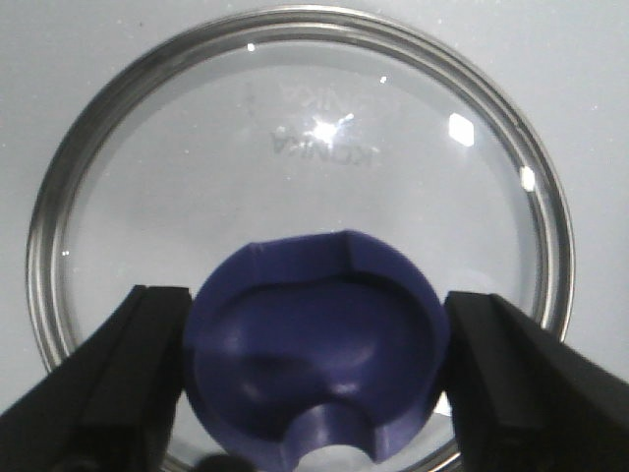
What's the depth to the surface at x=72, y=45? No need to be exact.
151mm
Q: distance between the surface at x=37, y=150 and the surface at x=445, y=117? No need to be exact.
132mm
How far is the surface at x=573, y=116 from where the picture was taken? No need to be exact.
160mm
